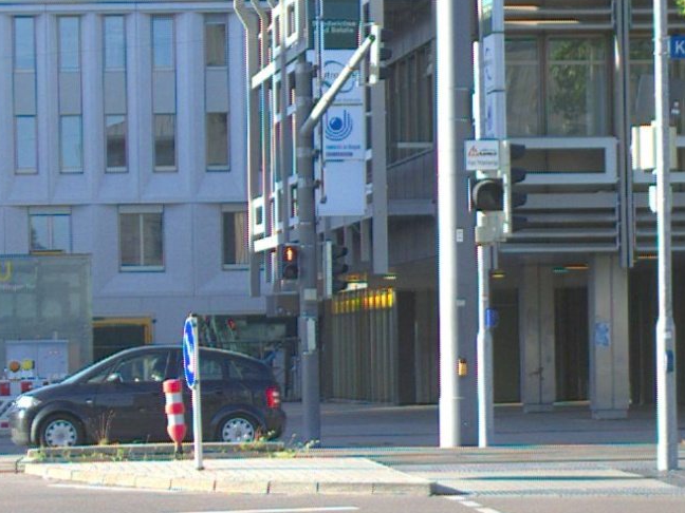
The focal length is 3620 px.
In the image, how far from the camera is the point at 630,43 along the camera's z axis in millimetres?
67409

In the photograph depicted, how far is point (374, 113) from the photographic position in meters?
67.1

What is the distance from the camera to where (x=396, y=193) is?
67.0 meters

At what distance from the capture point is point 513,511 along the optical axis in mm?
26686

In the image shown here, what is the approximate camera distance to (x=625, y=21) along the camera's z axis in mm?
65941
